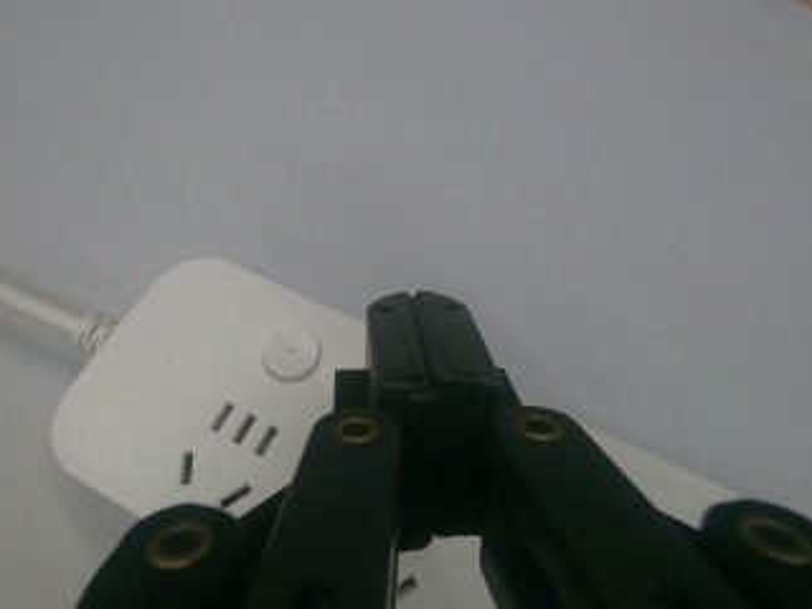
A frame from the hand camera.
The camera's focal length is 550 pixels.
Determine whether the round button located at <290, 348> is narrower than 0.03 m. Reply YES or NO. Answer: YES
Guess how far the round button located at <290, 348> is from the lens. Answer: about 0.141 m
